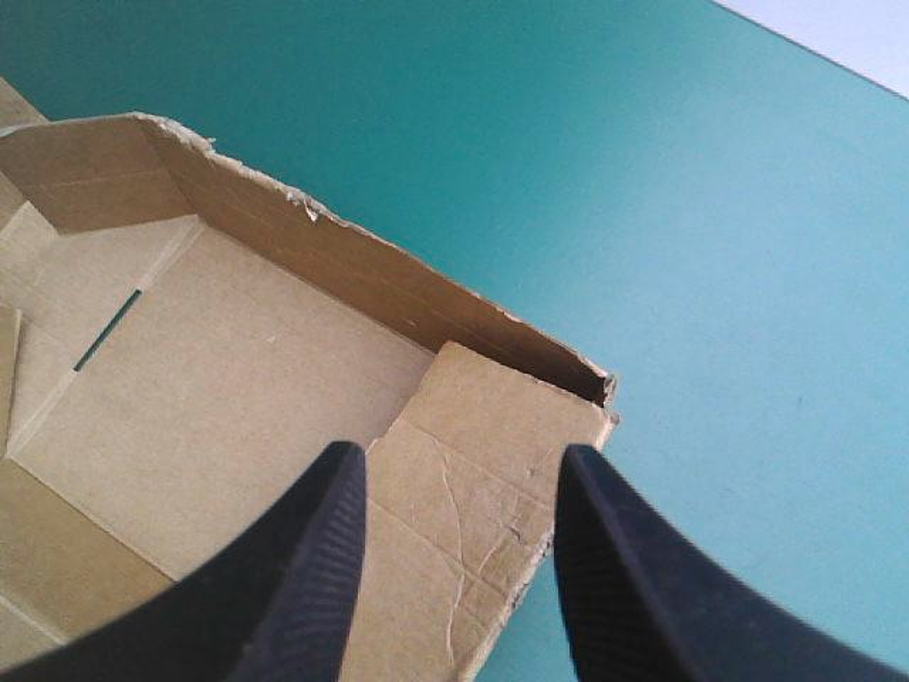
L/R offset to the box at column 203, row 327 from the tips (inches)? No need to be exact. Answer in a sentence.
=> To be in line with the box at column 203, row 327, the fingertips should slide 6 in to the left.
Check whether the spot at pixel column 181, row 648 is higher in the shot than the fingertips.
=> No.
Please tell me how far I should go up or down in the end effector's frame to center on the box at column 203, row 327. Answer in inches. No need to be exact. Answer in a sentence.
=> The up/down move of the end effector in its own frame that lines it up with the box at column 203, row 327 is 3 in down.
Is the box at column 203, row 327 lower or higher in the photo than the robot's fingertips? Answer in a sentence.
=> In the photo, the box at column 203, row 327 appears higher than the robot's fingertips.
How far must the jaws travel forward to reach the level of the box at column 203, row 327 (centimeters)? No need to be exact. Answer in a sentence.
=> In the pointing direction, the distance still to close between the jaws and the box at column 203, row 327 is 27 cm.
